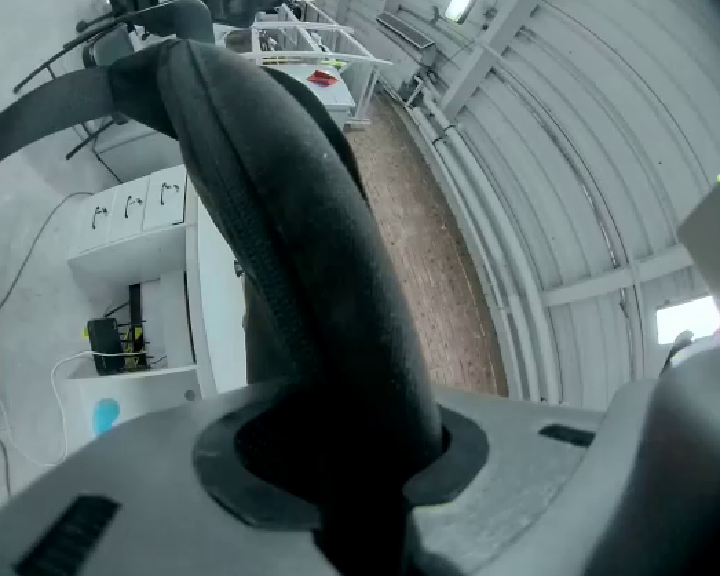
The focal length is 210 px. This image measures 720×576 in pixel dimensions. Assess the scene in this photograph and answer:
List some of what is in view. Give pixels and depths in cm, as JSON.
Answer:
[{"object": "padded strap", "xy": [291, 225], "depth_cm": 5.6}]

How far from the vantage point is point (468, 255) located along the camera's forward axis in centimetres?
172.4

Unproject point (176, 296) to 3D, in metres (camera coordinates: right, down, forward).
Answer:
(-0.988, 0.067, 0.882)

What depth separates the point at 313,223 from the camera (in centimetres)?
5.7

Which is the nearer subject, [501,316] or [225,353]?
[225,353]

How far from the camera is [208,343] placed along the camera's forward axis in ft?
1.751

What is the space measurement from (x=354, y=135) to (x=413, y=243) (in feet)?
3.801

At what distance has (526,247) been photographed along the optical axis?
1.535 metres

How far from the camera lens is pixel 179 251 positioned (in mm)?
741

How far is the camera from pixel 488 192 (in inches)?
53.57

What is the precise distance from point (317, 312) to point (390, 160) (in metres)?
2.030

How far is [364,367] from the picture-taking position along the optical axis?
0.063m

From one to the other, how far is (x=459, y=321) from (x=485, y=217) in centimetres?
83.8

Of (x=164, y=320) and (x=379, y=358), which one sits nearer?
(x=379, y=358)

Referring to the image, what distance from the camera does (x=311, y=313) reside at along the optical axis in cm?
6.2

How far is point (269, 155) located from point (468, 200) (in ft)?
6.106

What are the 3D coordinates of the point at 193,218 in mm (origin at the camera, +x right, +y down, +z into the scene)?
(-624, -258, 610)

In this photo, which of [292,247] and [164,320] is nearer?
[292,247]
